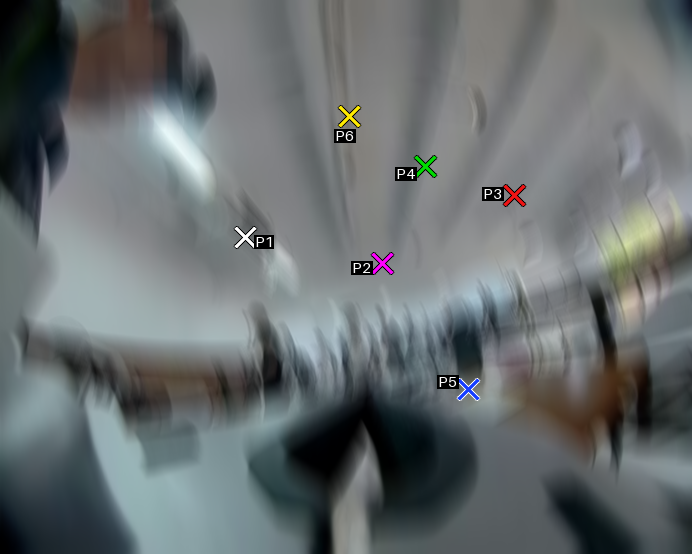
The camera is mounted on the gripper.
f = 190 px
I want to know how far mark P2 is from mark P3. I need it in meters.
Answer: Between mark P2 and mark P3, the distance is 3.86 metres.
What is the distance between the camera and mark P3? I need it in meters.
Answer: From the lens, mark P3 is about 3.35 metres away.
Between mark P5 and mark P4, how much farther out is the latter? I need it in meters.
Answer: Measured from the camera, mark P4 sits behind mark P5 by 1.96 metres.
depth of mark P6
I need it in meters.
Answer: From the viewpoint of this photo, mark P6 is 1.89 metres away.
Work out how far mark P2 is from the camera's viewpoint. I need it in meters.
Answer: The depth of mark P2 is 5.08 metres.
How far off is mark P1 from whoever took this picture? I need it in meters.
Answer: Mark P1 is at a depth of 2.43 metres.
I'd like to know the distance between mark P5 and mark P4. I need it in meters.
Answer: In the real scene, mark P5 and mark P4 are separated by 3.16 metres, point to point.
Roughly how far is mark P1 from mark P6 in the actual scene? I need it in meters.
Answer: distance from mark P1 to mark P6 is roughly 2.02 metres
